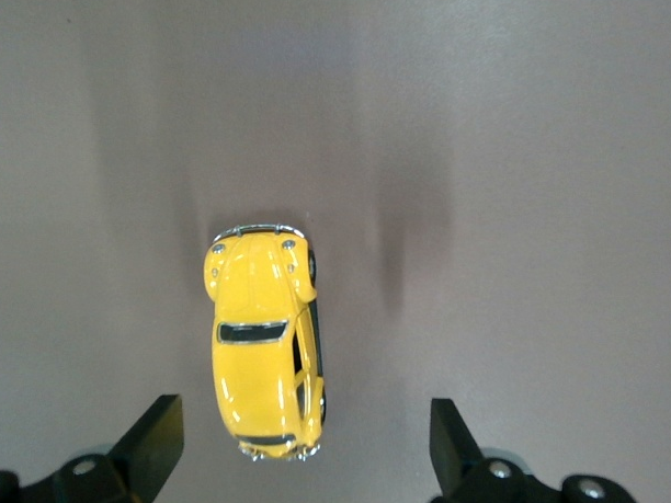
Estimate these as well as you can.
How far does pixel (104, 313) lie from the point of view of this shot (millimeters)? Around 201 mm.
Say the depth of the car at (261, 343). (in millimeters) Its depth is about 162 mm.
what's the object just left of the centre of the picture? a toy car
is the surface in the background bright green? no, it's grey
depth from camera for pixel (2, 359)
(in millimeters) Estimated at 210 mm.
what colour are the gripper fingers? The gripper fingers are black.
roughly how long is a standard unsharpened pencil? A standard unsharpened pencil is about 19 cm long.
